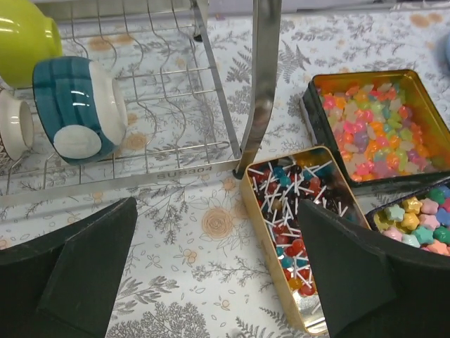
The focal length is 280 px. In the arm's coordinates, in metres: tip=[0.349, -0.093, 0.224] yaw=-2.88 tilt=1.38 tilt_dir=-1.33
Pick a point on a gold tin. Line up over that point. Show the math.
Gold tin: pixel (296, 316)
Going straight down, the gripper lands at: (201, 267)
Offset right in the picture ≈ 0.095 m
Offset up in the picture ≈ -0.052 m
Picture right, in the arm's axes = (cos(yaw), sin(yaw)) = (cos(-2.88), sin(-2.88)) = (-0.966, -0.259)
Picture up, in the arm's axes = (-sin(yaw), cos(yaw)) = (0.259, -0.966)
Move = offset right · picture right + offset up · picture up = 0.095 · (-0.966, -0.259) + (-0.052) · (0.259, -0.966) = (-0.105, 0.026) m
Target = tip + move = (0.349, -0.093) + (-0.105, 0.026) = (0.244, -0.067) m
Distance to move = √((-0.105)² + 0.026²) = 0.108 m
Lined up before the move (within 0.02 m)? 0.108 ≥ 0.02, so no
